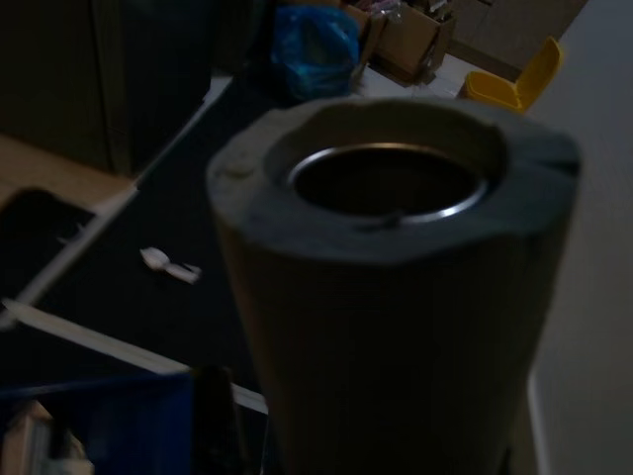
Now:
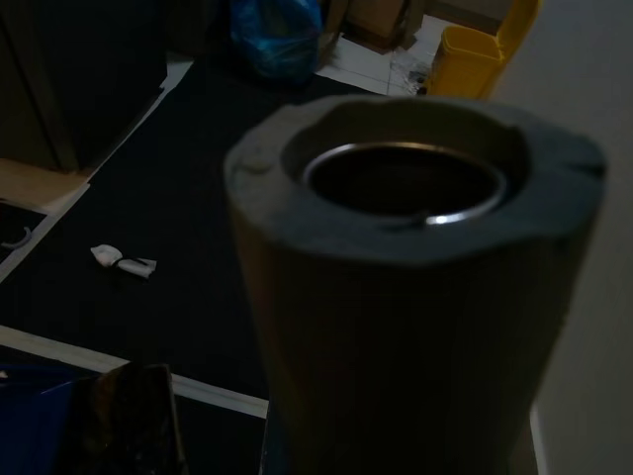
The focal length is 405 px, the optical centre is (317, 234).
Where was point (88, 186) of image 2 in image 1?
[134, 190]
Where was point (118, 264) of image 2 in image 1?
[165, 268]
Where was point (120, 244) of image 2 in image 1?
[166, 248]
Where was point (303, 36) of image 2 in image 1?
[340, 66]
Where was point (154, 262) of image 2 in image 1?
[199, 269]
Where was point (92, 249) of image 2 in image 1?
[141, 251]
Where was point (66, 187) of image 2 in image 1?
[115, 189]
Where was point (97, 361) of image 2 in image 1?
[143, 358]
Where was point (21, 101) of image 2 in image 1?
[91, 107]
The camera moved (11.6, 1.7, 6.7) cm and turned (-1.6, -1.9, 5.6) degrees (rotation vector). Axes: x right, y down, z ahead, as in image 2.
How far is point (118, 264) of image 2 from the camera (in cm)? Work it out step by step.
Same point in image 1: (165, 268)
Lens distortion: small
Corrected for the turn = (165, 268) rotated by (1.6, 1.9, -5.6) degrees = (184, 270)
Disparity in x = 184 - 118 = 66 px
Pixels from centre = 184 - 317 = -133 px
Depth = (focal length * move right - pixels from centre * move ahead) / disparity = (405 * 11.6 - (-133) * 6.7) / 66 = (4698 - (-891.1)) / 66 = 5589.1 / 66 = 84.7 cm
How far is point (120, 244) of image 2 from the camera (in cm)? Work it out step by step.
Same point in image 1: (166, 248)
Lens distortion: small
Corrected for the turn = (166, 248) rotated by (1.6, 1.9, -5.6) degrees = (183, 250)
Disparity in x = 183 - 120 = 63 px
Pixels from centre = 183 - 317 = -134 px
Depth = (focal length * move right - pixels from centre * move ahead) / disparity = (405 * 11.6 - (-134) * 6.7) / 63 = (4698 - (-897.8)) / 63 = 5595.8 / 63 = 88.8 cm
